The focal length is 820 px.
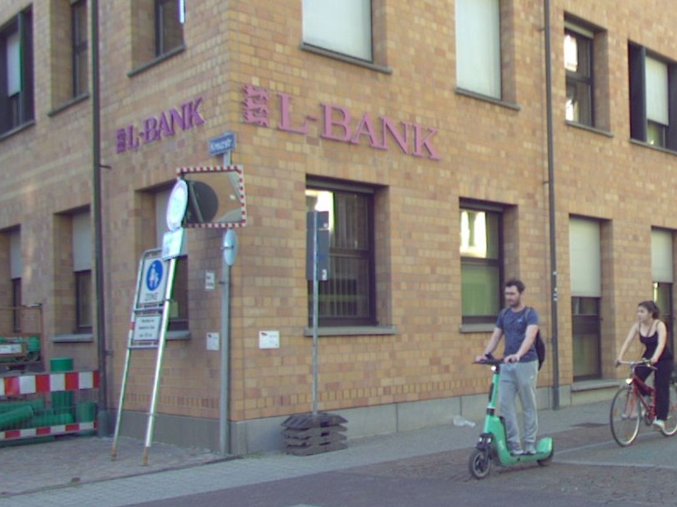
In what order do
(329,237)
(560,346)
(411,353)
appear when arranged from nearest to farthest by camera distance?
(560,346) → (329,237) → (411,353)

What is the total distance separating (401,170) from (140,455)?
5285 millimetres

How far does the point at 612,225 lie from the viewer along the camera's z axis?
52.4ft

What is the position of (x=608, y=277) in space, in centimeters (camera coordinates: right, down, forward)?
(540, 45, 1594)

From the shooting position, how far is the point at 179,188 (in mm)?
12194

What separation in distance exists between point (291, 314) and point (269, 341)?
482 mm

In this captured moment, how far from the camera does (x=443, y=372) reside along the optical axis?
1256 cm

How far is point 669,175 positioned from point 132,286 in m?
11.5

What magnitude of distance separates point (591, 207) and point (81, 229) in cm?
915

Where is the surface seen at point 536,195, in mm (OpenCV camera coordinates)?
(3538, -1025, 14428)

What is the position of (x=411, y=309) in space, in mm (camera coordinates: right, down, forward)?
(1101, 803, 12248)

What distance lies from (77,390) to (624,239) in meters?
10.4

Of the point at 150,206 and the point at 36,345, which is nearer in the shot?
the point at 150,206

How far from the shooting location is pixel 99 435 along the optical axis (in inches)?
498

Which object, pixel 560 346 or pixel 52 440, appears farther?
pixel 52 440

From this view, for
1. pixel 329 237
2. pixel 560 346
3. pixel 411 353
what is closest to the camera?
pixel 560 346

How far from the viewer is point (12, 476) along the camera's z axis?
31.8 feet

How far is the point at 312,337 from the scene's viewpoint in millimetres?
11026

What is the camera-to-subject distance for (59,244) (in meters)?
15.0

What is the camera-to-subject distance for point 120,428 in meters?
10.5

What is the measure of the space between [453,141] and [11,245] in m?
9.26

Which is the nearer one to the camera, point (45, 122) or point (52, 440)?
point (52, 440)

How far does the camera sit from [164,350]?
1180 centimetres
